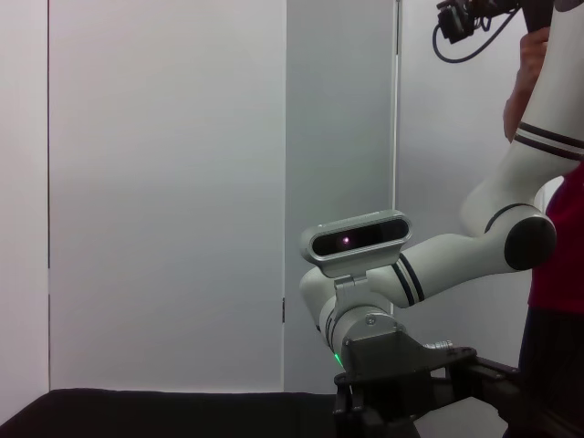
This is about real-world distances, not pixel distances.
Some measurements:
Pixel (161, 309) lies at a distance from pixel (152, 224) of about 14.5 centimetres.
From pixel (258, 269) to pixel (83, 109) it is 40.3 centimetres.
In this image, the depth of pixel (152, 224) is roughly 93.8 centimetres.
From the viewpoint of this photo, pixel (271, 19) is 94.2 centimetres away.
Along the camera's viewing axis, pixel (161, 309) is 93.2 centimetres out.
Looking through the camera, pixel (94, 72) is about 95.1 centimetres away.
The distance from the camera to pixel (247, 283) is 94.4 centimetres.
